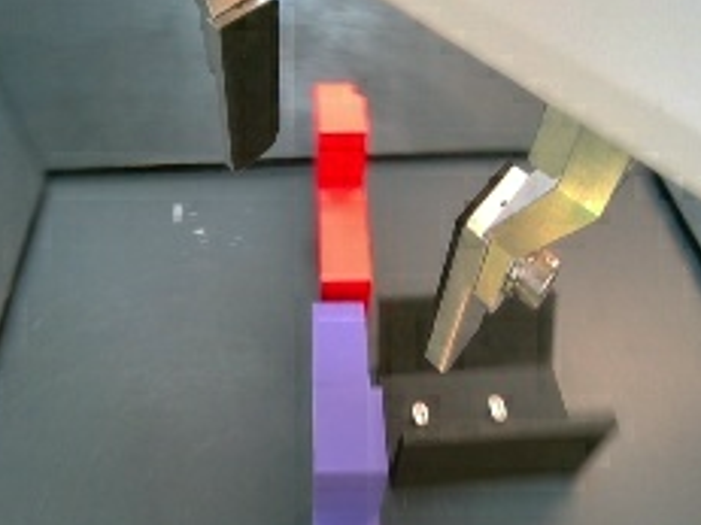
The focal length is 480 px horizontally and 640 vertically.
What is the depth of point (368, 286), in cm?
28.4
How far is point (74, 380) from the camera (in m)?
0.33
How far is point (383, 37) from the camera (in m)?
0.41
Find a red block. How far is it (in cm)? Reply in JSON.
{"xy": [341, 122], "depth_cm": 29.7}
